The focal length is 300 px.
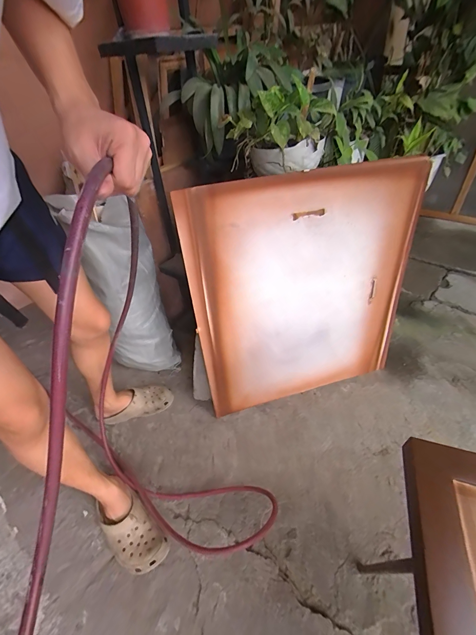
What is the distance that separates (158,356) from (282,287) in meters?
0.534

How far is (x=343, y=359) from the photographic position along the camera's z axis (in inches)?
39.53

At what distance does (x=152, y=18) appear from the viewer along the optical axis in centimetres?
66.3

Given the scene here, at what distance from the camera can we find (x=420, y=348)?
1209 millimetres

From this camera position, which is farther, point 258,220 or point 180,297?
point 180,297

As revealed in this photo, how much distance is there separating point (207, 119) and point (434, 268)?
1.350 m

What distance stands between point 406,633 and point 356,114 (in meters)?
1.583

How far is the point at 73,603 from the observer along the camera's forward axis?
0.681 metres

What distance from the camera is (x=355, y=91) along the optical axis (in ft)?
3.901

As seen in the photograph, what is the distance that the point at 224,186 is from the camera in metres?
0.650

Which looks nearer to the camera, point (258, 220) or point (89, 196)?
point (89, 196)

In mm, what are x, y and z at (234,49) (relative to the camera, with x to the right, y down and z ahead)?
(-11, -876, 988)

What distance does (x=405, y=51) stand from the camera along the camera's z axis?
1.416 meters

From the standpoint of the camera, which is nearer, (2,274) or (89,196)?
(89,196)

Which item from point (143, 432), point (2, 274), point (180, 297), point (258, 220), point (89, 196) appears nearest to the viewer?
point (89, 196)

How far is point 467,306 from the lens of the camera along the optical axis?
1330 millimetres

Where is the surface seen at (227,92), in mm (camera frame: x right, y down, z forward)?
(-27, -576, 771)

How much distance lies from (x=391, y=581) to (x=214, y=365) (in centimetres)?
65.6

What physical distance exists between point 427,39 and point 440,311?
1.229 meters

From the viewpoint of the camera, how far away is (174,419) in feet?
3.304

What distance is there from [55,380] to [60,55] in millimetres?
330

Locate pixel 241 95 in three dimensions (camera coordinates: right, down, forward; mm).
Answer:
(8, -556, 757)

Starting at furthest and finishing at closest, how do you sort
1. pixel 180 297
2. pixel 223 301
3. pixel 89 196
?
pixel 180 297
pixel 223 301
pixel 89 196
